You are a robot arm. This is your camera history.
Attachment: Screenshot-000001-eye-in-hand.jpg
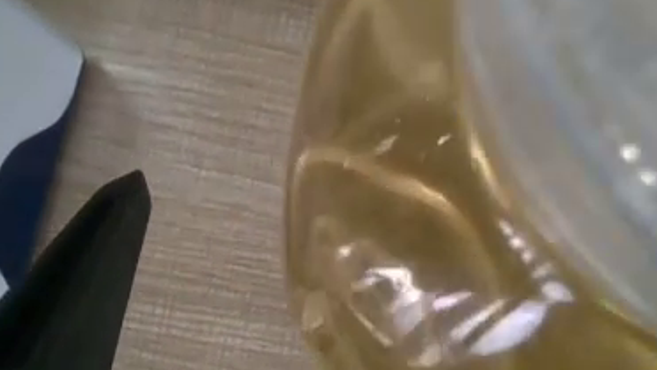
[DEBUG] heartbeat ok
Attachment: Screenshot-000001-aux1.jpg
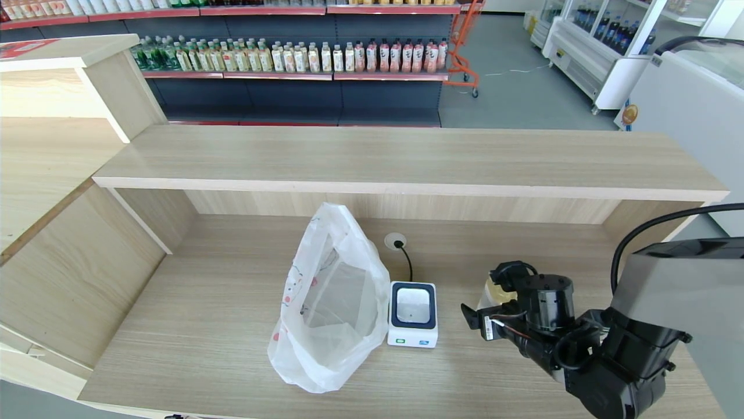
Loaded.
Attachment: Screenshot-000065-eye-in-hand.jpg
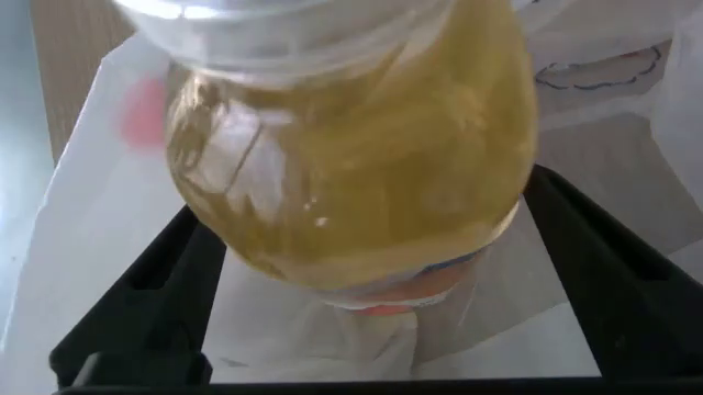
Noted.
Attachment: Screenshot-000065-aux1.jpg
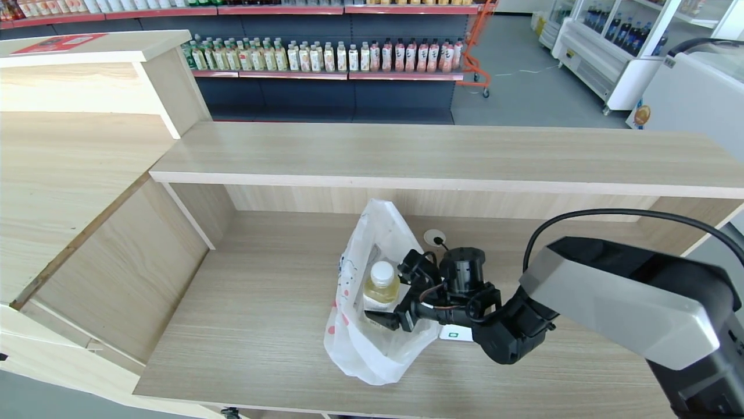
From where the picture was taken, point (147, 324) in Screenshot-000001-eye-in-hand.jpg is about 17.2 cm away.
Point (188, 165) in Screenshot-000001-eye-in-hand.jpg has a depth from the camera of 18.3 cm.
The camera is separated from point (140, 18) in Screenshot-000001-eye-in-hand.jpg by 19.2 cm.
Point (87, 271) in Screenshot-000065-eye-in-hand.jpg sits 19.3 cm from the camera.
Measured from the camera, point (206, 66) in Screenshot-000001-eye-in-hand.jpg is 19.0 cm away.
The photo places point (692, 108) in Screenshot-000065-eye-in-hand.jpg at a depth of 14.8 cm.
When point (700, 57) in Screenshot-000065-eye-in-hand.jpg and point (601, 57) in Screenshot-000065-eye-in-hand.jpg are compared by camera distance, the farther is point (601, 57) in Screenshot-000065-eye-in-hand.jpg.
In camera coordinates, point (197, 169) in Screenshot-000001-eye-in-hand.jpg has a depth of 18.2 cm.
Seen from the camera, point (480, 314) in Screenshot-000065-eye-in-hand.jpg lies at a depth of 15.4 cm.
